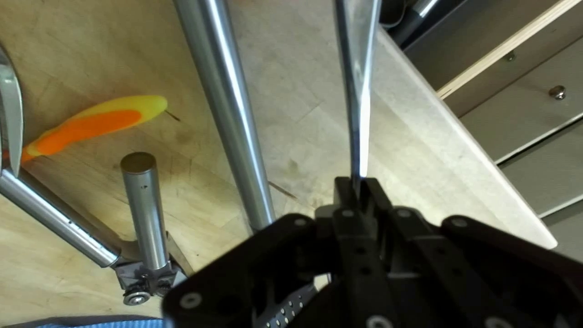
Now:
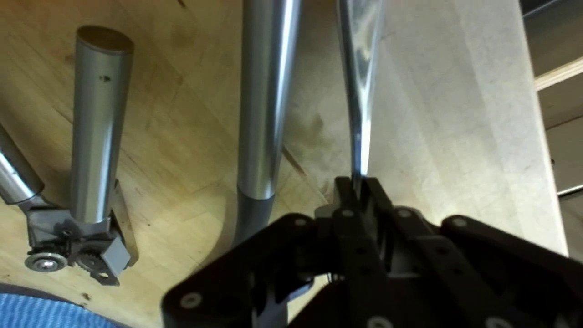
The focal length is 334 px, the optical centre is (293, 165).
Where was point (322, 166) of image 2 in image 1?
[307, 190]
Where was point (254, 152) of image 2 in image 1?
[251, 201]
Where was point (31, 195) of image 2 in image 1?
[115, 258]
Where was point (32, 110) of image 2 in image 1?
[100, 202]
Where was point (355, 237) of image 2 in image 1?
on the gripper
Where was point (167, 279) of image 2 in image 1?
hidden
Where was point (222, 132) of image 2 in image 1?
[228, 185]
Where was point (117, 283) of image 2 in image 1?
hidden
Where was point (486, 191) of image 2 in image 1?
[437, 178]
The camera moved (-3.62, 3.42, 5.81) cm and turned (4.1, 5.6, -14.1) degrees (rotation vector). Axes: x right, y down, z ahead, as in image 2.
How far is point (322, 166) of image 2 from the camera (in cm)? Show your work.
In image 1: (307, 190)
Lens distortion: small
With the camera's turn undone = (307, 190) rotated by (-4.1, -5.6, 14.1) degrees = (265, 213)
Shift in x = 265 − 322 = -57 px
Pixels from centre = 265 − 293 = -28 px
Depth = (focal length × move right − pixels from centre × move ahead) ÷ shift = (334 × (-3.62) − (-28) × 5.81) ÷ (-57) = (-1209.08 − (-162.68)) ÷ (-57) = -1046.4 ÷ (-57) = 18.4 cm
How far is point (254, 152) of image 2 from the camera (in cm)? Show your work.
In image 1: (251, 201)
Lens distortion: small
With the camera's turn undone = (251, 201) rotated by (-4.1, -5.6, 14.1) degrees = (206, 210)
Shift in y = 210 − 152 = 58 px
Pixels from centre = 210 − 165 = 45 px
Depth = (focal length × move down − pixels from centre × move ahead) ÷ shift = (334 × 3.42 − 45 × 5.81) ÷ 58 = (1142.28 − 261.45) ÷ 58 = 880.83 ÷ 58 = 15.2 cm
